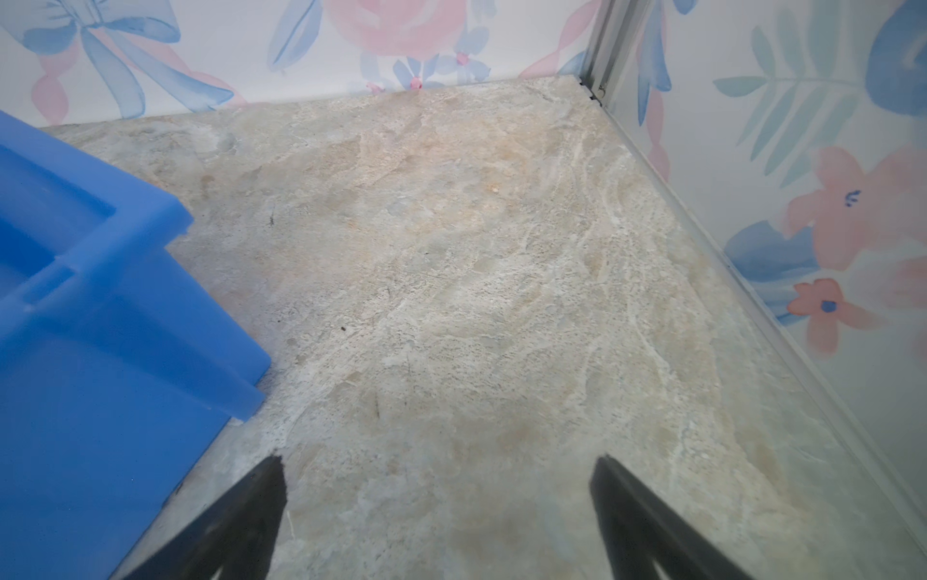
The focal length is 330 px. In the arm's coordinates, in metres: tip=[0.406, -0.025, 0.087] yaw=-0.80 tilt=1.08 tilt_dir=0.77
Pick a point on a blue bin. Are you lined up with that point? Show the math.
Blue bin: at (130, 365)
Where the gripper would land if it went straight down: (439, 497)
Offset right in the picture ~ -0.103 m
Offset up in the picture ~ 0.032 m
Picture right, in the arm's axes = (cos(yaw), sin(yaw)) = (cos(-0.80), sin(-0.80)) = (0.697, -0.717)
Picture up, in the arm's axes = (-sin(yaw), cos(yaw)) = (0.717, 0.697)
Move = offset right * picture right + offset up * picture up = -0.103 * (0.697, -0.717) + 0.032 * (0.717, 0.697) = (-0.049, 0.096) m
Target = tip + move = (0.406, -0.025) + (-0.049, 0.096) = (0.357, 0.071) m
Distance to move = sqrt((-0.049)**2 + 0.096**2) = 0.108 m
Lined up (within 0.02 m)? 0.108 >= 0.02, so no
